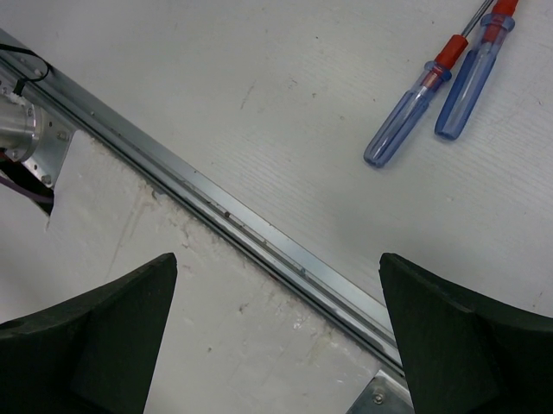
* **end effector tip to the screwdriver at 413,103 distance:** 16.2 centimeters
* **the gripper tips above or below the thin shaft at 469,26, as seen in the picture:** below
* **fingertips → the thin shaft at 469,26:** 21.5 centimeters
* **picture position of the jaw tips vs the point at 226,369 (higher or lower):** higher
